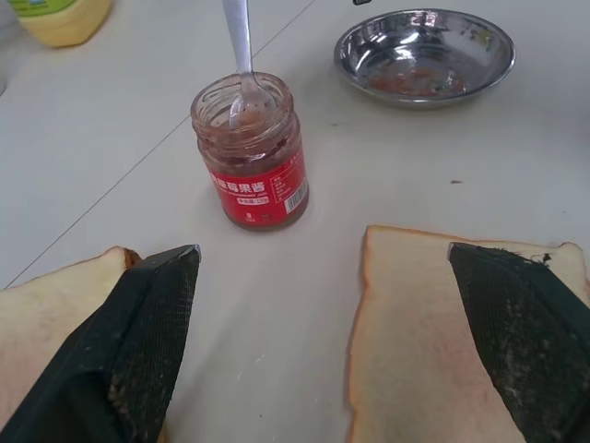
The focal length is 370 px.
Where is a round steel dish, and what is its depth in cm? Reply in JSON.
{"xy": [424, 56], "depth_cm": 32.0}
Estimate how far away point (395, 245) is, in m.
0.207
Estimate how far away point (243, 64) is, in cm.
17.8
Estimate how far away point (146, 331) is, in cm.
6.7
